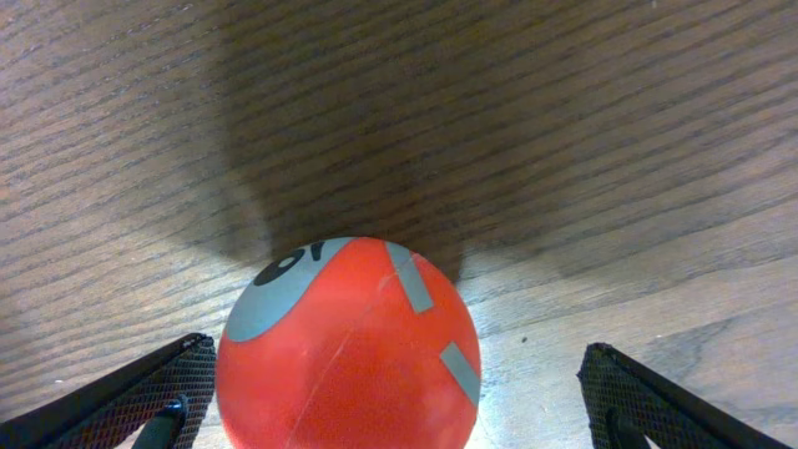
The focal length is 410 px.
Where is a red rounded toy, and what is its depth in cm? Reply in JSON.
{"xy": [347, 366], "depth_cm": 7.4}
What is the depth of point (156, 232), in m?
0.120
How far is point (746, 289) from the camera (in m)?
0.119
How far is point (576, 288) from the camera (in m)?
0.120
